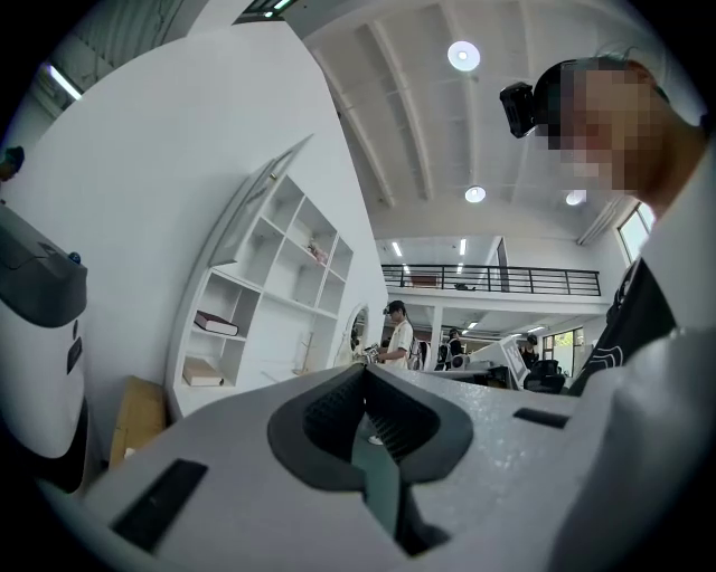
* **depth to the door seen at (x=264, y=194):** 0.48 m
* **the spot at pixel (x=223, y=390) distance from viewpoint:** 0.54 m
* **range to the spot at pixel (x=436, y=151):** 3.80 m
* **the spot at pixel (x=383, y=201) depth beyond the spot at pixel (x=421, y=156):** 2.10 m
